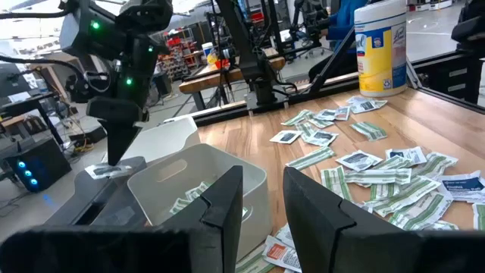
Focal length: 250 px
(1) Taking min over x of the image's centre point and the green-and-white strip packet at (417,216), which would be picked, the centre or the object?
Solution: the centre
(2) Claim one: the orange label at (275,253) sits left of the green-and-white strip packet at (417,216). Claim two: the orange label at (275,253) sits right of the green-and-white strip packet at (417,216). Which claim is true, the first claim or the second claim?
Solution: the first claim
